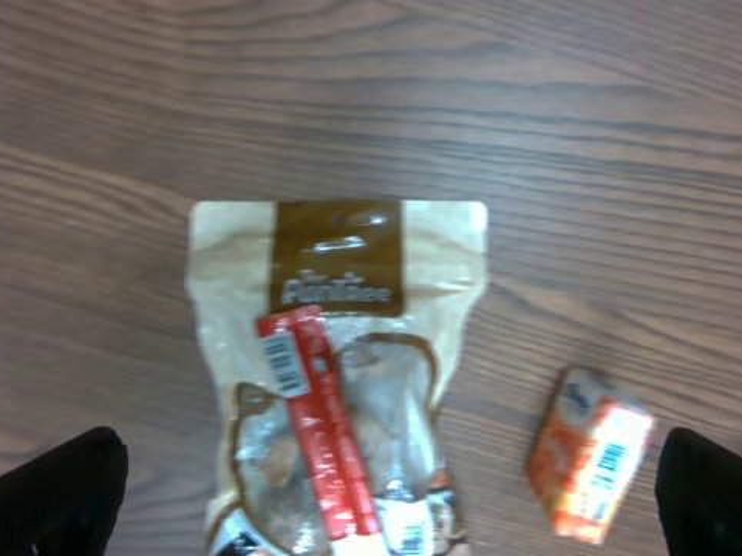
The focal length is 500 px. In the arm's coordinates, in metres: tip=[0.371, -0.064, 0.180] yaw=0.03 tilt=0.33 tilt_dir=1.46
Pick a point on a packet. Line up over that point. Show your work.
Packet: pixel (592, 442)
Where the gripper would land: (367, 304)
Error right in the image: about 0.110 m
Error up in the image: about -0.065 m
Image right, in the arm's axes = (cos(yaw), sin(yaw)) = (cos(0.03), sin(0.03)) = (1.000, 0.030)
Image up, in the arm's axes = (-sin(yaw), cos(yaw)) = (-0.030, 1.000)
Move = error right * image right + error up * image up = 0.110 * (1.000, 0.030) + (-0.065) * (-0.030, 1.000) = (0.112, -0.062) m
New position = tip + move = (0.371, -0.064) + (0.112, -0.062) = (0.483, -0.126) m
Distance to move = sqrt(0.112^2 + (-0.062)^2) = 0.128 m
Lined up to begin with (within 0.02 m)? 0.128 >= 0.02, so no
